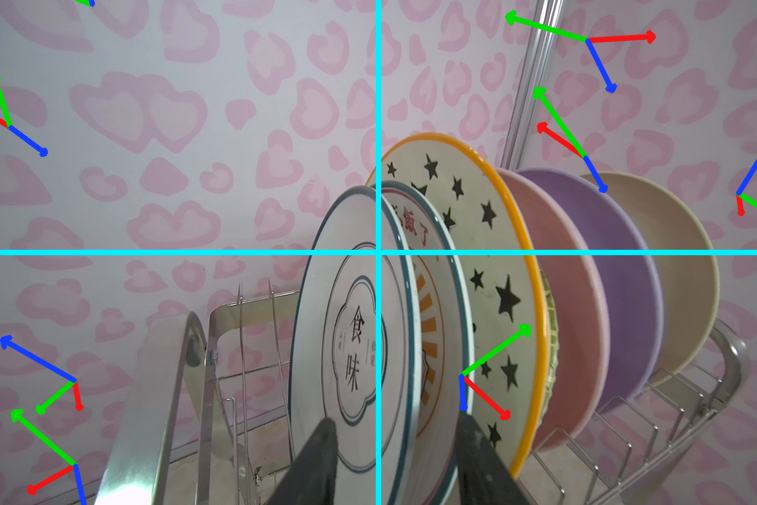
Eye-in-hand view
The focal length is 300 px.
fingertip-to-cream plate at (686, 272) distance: 260 millimetres
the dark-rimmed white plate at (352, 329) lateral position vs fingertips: left: 26 millimetres
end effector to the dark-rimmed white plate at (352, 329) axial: 85 millimetres
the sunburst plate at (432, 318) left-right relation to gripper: right
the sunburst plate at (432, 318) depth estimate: 164 millimetres
